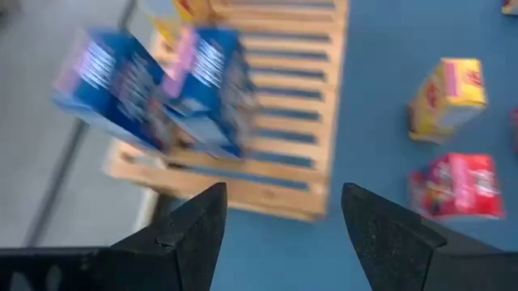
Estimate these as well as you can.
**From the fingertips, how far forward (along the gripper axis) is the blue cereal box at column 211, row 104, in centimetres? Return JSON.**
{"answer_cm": 7.5}

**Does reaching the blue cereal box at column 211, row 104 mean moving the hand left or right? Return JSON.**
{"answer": "left"}

